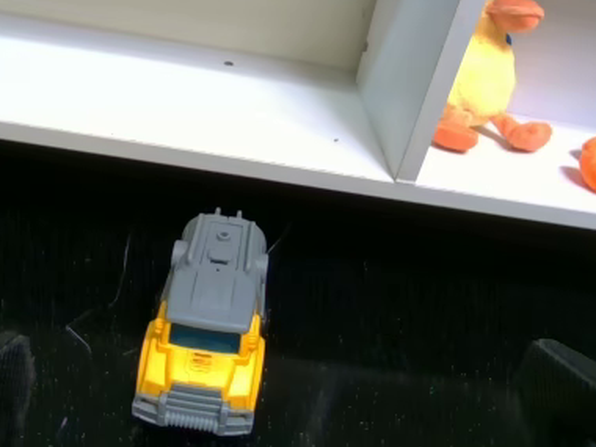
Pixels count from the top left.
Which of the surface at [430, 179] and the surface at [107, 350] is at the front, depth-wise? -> the surface at [107, 350]
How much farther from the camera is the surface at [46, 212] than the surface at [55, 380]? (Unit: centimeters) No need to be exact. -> approximately 11 centimeters
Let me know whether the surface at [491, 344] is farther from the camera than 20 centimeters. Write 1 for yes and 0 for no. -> 1
